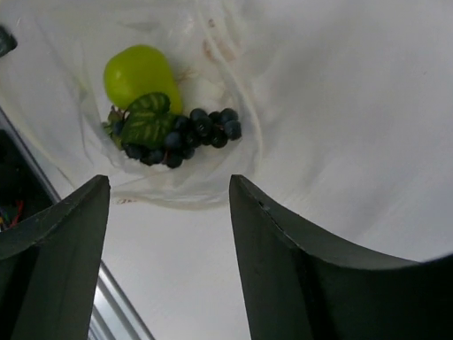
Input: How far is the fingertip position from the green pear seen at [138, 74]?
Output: 22.0 cm
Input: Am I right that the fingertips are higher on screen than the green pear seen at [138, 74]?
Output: no
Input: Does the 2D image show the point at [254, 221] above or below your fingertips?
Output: below
